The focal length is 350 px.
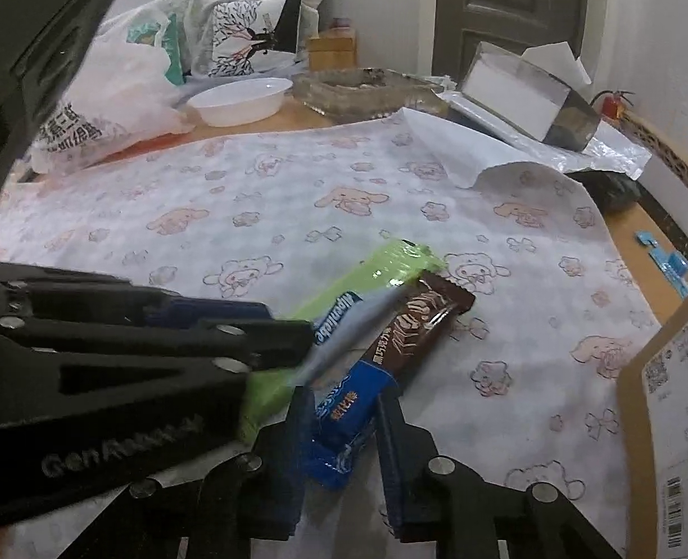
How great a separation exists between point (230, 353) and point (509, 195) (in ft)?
0.83

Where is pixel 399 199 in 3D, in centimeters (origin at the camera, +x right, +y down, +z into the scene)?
(4.0, -5.8, 24.6)

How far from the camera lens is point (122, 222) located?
0.800 ft

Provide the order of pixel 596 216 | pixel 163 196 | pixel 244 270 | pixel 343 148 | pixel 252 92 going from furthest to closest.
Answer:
1. pixel 252 92
2. pixel 343 148
3. pixel 163 196
4. pixel 596 216
5. pixel 244 270

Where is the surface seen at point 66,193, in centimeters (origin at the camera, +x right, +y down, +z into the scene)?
(-32.7, -11.2, 30.5)

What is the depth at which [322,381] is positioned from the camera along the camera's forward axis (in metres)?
0.14

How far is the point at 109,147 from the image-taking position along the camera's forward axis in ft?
1.09

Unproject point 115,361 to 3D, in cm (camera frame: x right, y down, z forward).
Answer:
(-4.2, 1.4, 5.2)

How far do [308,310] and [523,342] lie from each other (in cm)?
10.8

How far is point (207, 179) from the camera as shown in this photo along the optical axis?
0.28 meters

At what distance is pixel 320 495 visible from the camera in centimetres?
10.9

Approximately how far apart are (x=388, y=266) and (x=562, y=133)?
22.9cm

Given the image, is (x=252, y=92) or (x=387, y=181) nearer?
(x=387, y=181)

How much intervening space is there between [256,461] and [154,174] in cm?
32.2

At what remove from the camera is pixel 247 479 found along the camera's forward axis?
66 millimetres

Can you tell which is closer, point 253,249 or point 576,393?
point 576,393

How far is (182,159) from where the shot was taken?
0.32 m

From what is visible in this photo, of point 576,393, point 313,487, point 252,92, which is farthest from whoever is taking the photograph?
point 252,92

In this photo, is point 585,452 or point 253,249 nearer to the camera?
point 585,452

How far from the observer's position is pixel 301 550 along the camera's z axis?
0.09 meters

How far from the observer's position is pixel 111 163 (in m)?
0.34

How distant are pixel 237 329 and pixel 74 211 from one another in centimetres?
30.7

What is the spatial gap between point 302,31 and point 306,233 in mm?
1364
